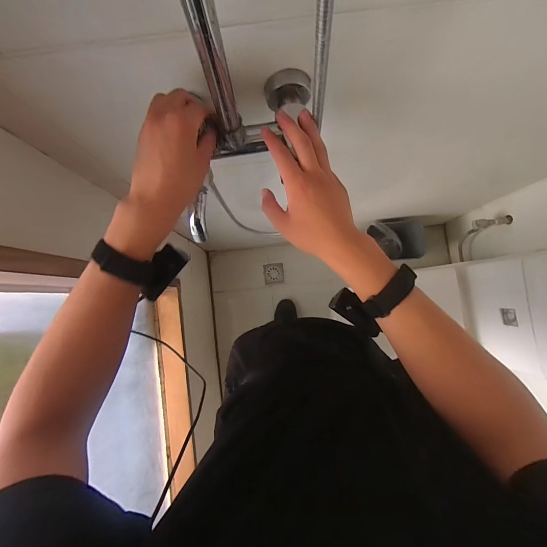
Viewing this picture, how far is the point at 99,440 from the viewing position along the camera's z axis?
25.51 inches

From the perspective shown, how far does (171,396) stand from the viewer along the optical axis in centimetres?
93.0

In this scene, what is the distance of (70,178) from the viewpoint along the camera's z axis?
524 millimetres

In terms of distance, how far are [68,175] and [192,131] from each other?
0.362 m

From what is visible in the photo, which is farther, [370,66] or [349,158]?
[349,158]

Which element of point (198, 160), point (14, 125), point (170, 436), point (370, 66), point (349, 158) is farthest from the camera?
point (349, 158)

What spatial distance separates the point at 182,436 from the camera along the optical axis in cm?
90.9

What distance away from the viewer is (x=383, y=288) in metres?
0.310

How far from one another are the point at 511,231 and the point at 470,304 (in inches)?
12.95

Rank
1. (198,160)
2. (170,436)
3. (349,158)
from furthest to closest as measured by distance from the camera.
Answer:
(349,158), (170,436), (198,160)

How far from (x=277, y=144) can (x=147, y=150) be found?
0.150m

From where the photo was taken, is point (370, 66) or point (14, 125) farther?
point (370, 66)

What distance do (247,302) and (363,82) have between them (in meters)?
1.079

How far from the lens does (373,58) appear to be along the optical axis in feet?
3.480

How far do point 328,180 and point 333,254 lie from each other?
0.297 feet

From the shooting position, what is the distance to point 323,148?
0.359 meters

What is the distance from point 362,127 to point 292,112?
1.038 metres

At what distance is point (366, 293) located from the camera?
0.325 metres

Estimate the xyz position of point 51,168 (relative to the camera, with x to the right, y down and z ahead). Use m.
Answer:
(-0.376, -0.177, 0.484)

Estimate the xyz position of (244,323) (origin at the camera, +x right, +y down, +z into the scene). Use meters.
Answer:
(-0.148, 0.251, 1.442)

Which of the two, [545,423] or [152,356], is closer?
[545,423]

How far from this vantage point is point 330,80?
45.62 inches

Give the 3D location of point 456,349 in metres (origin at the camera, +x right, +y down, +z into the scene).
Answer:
(0.187, 0.077, 0.291)
